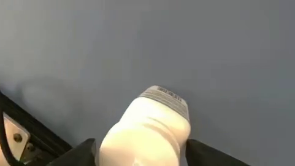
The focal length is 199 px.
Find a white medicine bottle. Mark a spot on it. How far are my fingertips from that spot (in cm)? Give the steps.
Where the fingertips would meet: at (142, 147), depth ≈ 11.0 cm
White medicine bottle: at (144, 153), depth ≈ 8.2 cm
Forward = object depth − fingertip depth = 8.2 − 11.0 = -2.8 cm
Right of the fingertips ≈ -0.2 cm
Down from the fingertips ≈ -0.2 cm
Distance = √(forward² + right² + down²) = √((-2.8)² + (-0.2)² + (-0.2)²) = 2.8 cm
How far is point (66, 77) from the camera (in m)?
0.174
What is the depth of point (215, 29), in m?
0.134
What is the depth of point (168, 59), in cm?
14.8
